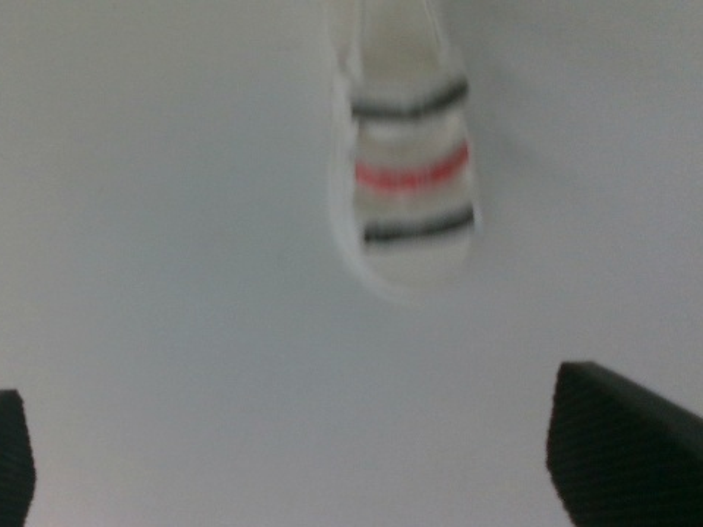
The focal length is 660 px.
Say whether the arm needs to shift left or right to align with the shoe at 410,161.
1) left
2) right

2

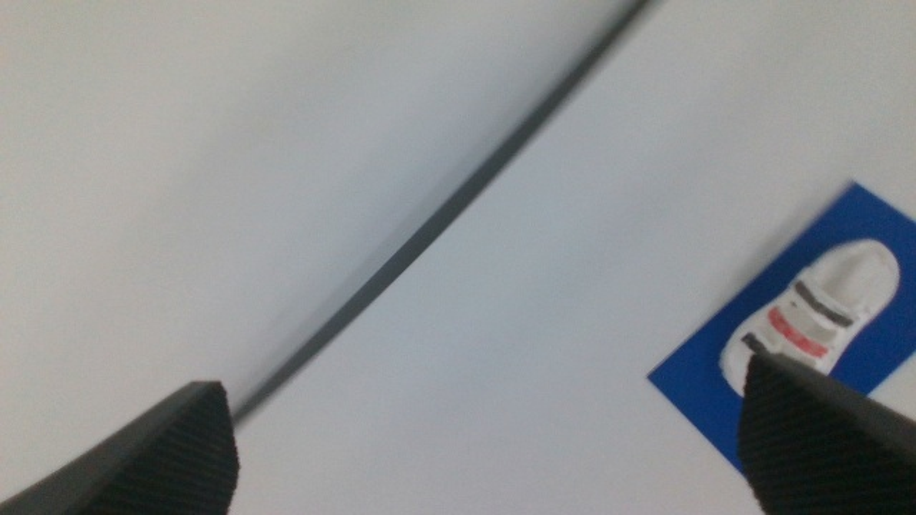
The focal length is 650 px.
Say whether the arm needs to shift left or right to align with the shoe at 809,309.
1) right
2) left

1

